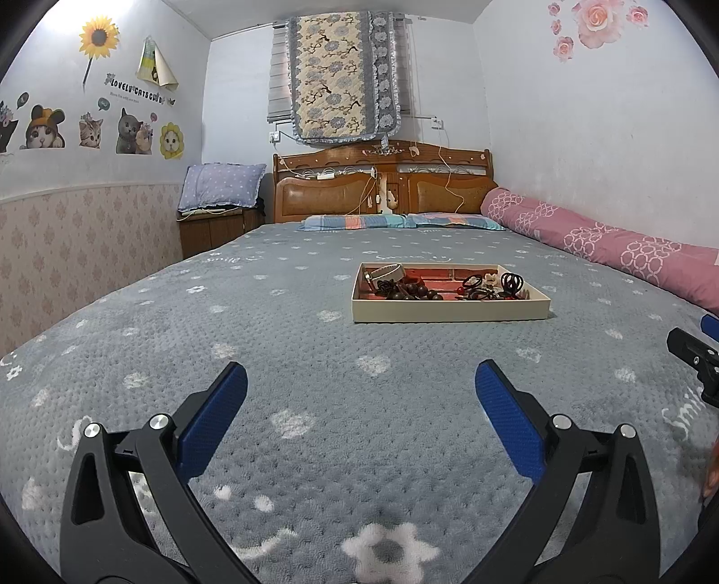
Give an estimate of the distance between point (350, 245) and point (236, 145). Report lengths in millimetres. Just the number.
1735

Which object lies further away from the lens, point (466, 179) or point (350, 245)?
point (466, 179)

Say which is more distant from the camera: point (419, 408) or point (295, 514).
point (419, 408)

What's the camera's distance to point (431, 509)? Report lengths in millimetres. Just the number.
127

